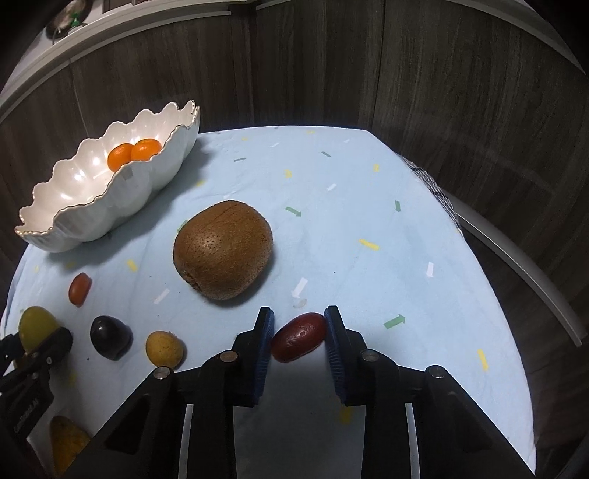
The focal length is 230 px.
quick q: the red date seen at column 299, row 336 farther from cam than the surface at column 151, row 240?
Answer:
No
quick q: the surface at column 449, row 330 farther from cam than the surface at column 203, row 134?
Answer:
No
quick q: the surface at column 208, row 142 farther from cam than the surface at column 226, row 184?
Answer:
Yes
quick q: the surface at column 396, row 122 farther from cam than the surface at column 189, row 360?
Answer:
Yes
